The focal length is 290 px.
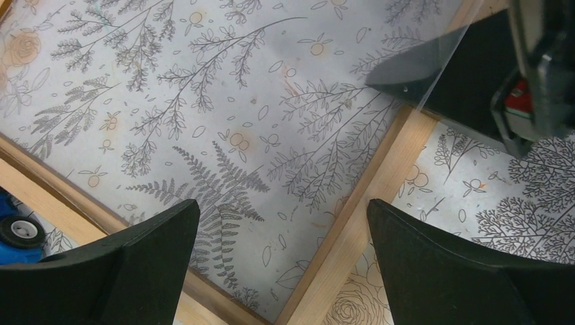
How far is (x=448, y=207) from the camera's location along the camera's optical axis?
0.167 metres

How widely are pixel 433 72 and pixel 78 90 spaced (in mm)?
236

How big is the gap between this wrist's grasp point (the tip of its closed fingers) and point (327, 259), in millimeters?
39

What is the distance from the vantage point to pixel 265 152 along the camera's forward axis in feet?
0.611

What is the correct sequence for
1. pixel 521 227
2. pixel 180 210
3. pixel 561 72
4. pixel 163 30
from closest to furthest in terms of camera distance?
1. pixel 561 72
2. pixel 180 210
3. pixel 521 227
4. pixel 163 30

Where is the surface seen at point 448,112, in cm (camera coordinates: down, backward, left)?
(-2.5, -13.4, -7.4)

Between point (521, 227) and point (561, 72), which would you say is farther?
point (521, 227)

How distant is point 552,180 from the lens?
161mm

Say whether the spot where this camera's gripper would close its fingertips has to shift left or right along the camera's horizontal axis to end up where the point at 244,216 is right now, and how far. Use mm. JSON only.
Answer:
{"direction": "left", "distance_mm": 26}

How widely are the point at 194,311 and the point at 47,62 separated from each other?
8.35 inches

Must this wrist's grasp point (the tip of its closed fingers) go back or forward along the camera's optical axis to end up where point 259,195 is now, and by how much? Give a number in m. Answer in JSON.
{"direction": "forward", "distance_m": 0.035}

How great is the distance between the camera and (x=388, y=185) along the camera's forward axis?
0.505 feet

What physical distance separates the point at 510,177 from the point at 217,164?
0.175m

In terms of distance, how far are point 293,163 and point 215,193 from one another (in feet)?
0.177

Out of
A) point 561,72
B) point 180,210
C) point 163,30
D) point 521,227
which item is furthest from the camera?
point 163,30

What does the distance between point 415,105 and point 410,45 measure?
57 mm

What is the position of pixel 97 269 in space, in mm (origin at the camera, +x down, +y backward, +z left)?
(25, -69, 46)

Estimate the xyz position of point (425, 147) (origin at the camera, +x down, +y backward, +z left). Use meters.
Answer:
(-0.011, -0.173, -0.081)

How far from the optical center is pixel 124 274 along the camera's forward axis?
80 millimetres

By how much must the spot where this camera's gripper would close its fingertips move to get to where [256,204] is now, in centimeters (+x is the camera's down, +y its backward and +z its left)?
(0.6, -3.4, 1.8)

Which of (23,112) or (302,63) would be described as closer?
(302,63)

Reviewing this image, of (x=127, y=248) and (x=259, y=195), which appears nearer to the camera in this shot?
(x=127, y=248)

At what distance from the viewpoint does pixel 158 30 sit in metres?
0.207

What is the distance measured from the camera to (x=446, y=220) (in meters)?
0.167

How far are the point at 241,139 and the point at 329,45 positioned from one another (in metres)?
0.083

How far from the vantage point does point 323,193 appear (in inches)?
7.02

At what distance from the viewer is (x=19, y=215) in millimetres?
201
